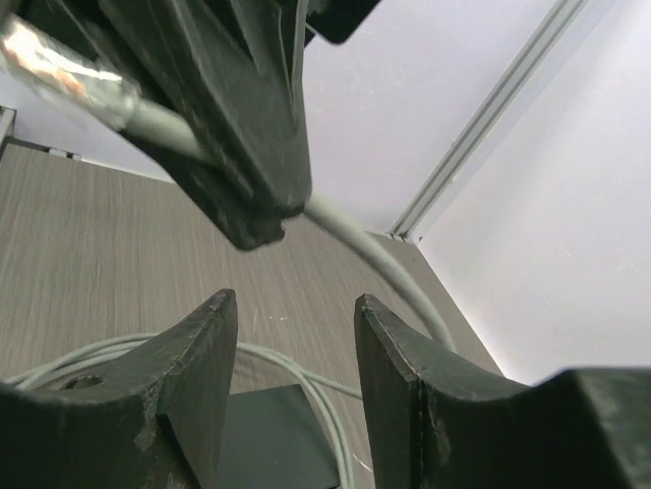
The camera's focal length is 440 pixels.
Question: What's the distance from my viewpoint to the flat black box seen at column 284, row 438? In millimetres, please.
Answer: 381 millimetres.

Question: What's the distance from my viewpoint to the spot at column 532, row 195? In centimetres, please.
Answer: 74.6 centimetres.

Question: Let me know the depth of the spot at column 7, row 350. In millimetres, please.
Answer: 341 millimetres.

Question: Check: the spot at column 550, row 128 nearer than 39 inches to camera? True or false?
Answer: True.

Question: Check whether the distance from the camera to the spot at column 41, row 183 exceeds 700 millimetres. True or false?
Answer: False.

